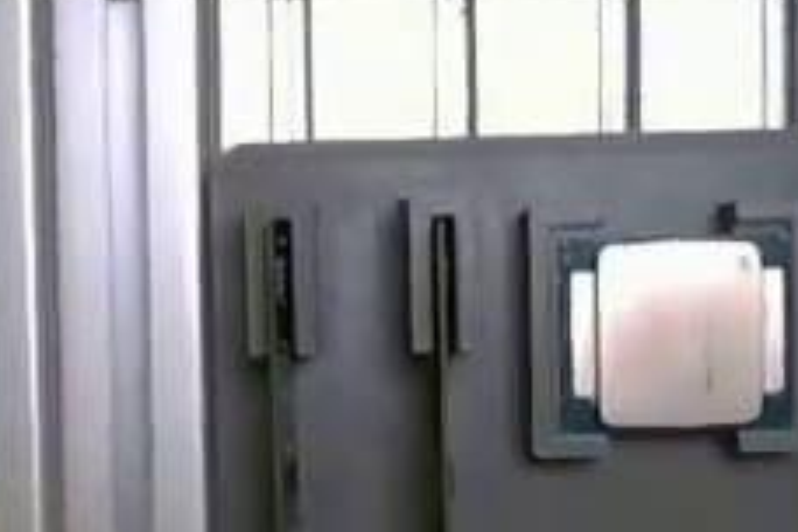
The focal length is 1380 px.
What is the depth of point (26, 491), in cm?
33.8
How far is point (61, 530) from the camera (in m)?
0.339
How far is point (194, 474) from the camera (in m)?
0.336
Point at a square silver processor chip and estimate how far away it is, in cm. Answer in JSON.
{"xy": [680, 306], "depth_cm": 31.2}
